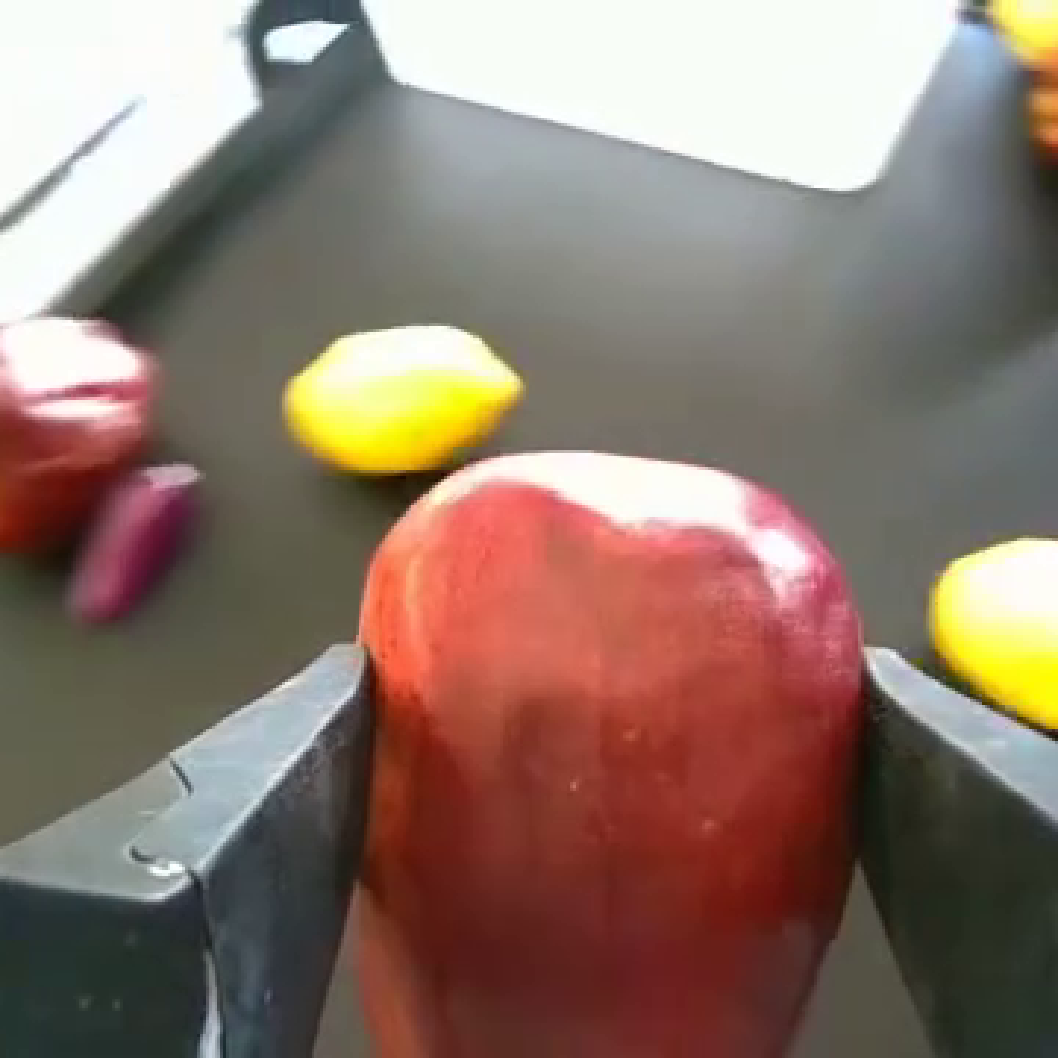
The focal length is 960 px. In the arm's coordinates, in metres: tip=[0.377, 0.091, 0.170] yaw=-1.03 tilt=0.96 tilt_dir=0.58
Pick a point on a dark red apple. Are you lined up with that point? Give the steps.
Dark red apple: pixel (615, 721)
Going straight down, the gripper lands at: (596, 705)
Gap right in the picture ≈ 0.001 m
Gap up in the picture ≈ -0.010 m
Picture right, in the arm's axes = (cos(yaw), sin(yaw)) = (cos(-1.03), sin(-1.03)) = (0.515, -0.857)
Picture up, in the arm's axes = (-sin(yaw), cos(yaw)) = (0.857, 0.515)
Move = gap right * picture right + gap up * picture up = 0.001 * (0.515, -0.857) + (-0.010) * (0.857, 0.515) = (-0.008, -0.006) m
Goal = tip + move = (0.377, 0.091) + (-0.008, -0.006) = (0.369, 0.085) m
Distance to move = sqrt((-0.008)^2 + (-0.006)^2) = 0.010 m
Lined up (within 0.02 m)? 0.010 < 0.02, so yes
